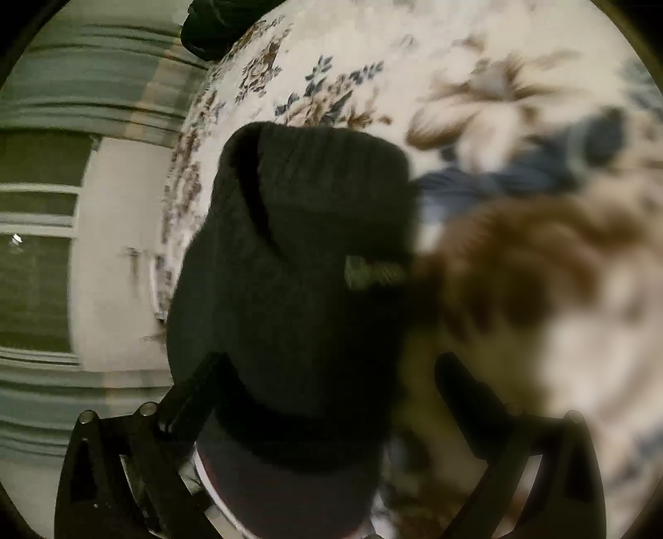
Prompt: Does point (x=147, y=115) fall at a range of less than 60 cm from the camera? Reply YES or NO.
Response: NO

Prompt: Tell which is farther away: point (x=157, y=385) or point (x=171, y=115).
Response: Point (x=171, y=115)

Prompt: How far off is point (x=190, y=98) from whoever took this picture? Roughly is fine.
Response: Around 107 cm

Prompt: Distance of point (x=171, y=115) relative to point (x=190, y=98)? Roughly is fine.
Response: Around 16 cm

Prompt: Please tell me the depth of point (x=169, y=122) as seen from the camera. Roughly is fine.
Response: Around 106 cm

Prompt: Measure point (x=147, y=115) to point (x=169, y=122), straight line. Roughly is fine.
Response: Around 17 cm

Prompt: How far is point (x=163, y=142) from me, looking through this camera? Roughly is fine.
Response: Around 110 cm

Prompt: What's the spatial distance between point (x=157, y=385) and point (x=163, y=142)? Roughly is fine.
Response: Around 134 cm

